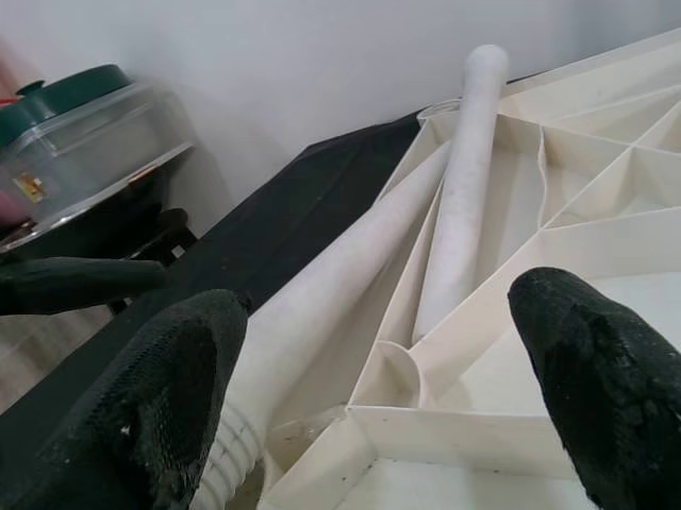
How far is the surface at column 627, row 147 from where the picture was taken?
24.8 centimeters

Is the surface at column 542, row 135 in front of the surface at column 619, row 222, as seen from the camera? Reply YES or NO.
NO

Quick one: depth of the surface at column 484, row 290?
19.8 centimeters

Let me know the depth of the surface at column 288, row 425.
16.7 centimeters

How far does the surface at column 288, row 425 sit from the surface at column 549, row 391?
11.0 centimeters

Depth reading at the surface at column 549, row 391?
8.4 centimeters

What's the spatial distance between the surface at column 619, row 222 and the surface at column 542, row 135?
13.4 centimeters

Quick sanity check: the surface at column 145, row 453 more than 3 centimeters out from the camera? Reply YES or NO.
YES

